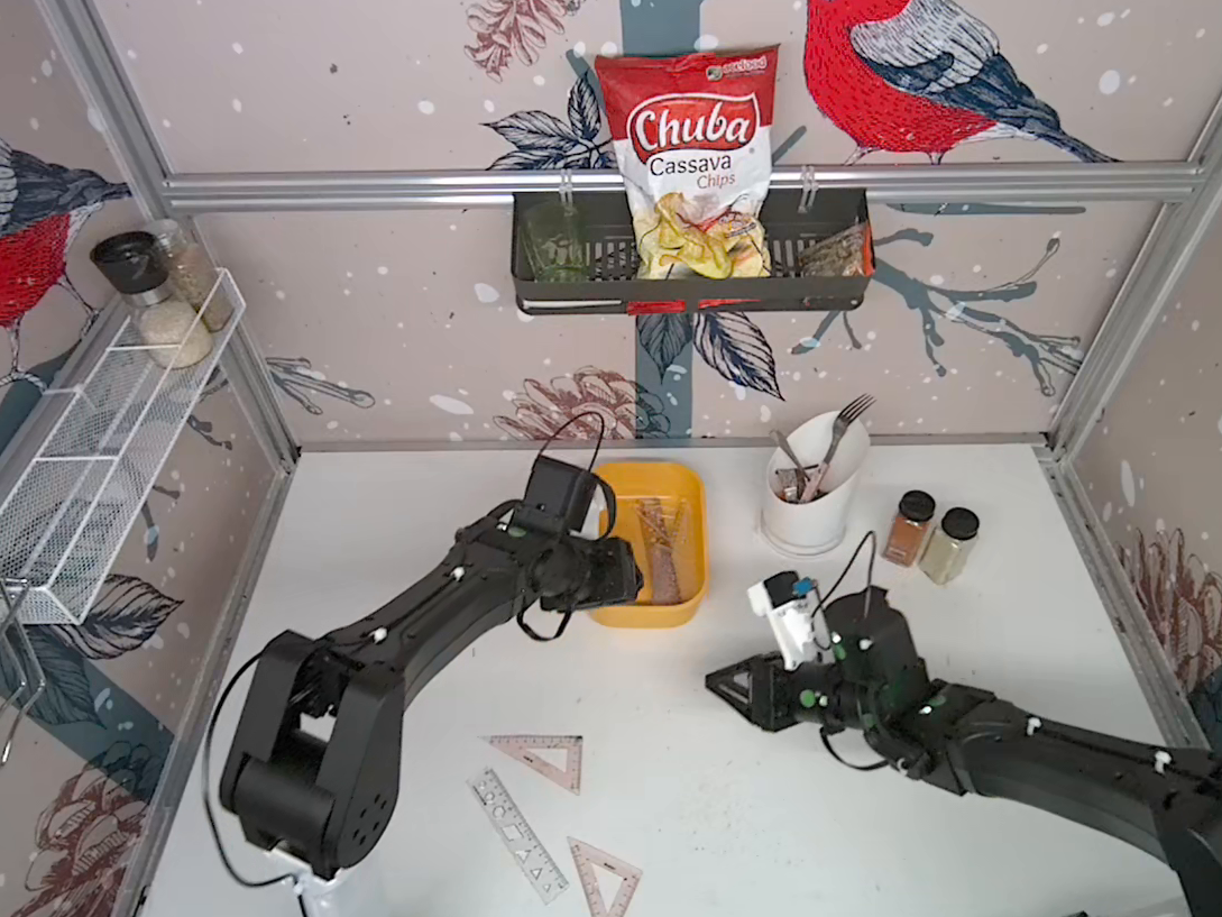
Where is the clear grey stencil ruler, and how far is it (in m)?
(663, 865), 0.846 m
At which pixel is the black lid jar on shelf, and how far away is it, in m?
(137, 263), 0.788 m
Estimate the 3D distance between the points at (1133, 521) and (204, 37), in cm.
125.9
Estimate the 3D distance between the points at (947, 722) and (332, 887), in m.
0.460
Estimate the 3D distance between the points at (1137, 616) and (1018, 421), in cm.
33.2
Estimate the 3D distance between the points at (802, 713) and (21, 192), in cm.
88.6
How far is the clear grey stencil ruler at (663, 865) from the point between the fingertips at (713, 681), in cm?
19.7
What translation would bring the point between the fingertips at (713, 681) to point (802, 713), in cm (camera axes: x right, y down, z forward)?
7.4, 1.0, -9.3
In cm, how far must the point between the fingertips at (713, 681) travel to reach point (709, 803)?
14.3
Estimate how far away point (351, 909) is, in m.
0.559
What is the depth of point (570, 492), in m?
0.752
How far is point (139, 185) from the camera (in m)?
0.922
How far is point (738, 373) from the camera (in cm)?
120.3
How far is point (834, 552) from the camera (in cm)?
109.4
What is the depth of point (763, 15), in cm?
84.5
